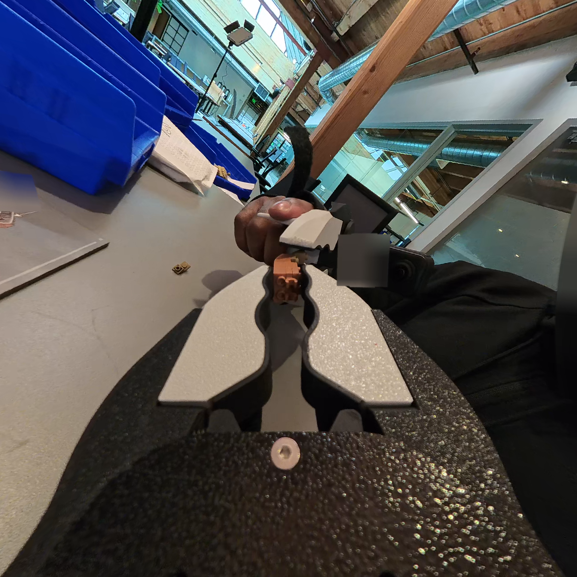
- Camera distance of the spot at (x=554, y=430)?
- 0.2 metres
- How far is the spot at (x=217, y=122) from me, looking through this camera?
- 4.1 metres
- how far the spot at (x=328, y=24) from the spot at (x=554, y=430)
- 6.2 metres
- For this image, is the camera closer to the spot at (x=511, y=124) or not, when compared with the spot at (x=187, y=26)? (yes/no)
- Yes
